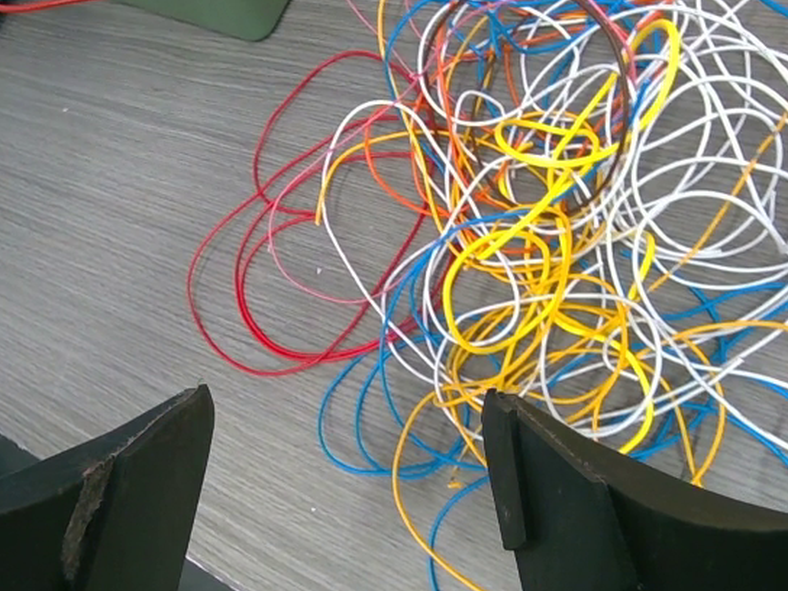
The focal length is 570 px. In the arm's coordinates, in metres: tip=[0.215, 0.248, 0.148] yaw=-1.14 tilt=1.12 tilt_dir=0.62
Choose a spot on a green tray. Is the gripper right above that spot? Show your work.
Green tray: at (245, 15)
Spot straight below the gripper: (451, 433)
Offset right in the picture ≈ -0.118 m
Offset up in the picture ≈ 0.254 m
Picture right, in the arm's axes = (cos(yaw), sin(yaw)) = (cos(-1.14), sin(-1.14)) = (0.418, -0.909)
Picture up, in the arm's axes = (-sin(yaw), cos(yaw)) = (0.909, 0.418)
Move = offset right · picture right + offset up · picture up = -0.118 · (0.418, -0.909) + 0.254 · (0.909, 0.418) = (0.182, 0.213) m
Target = tip + move = (0.215, 0.248) + (0.182, 0.213) = (0.397, 0.461) m
Distance to move = √(0.182² + 0.213²) = 0.280 m
Lined up (within 0.02 m)? 0.280 ≥ 0.02, so no
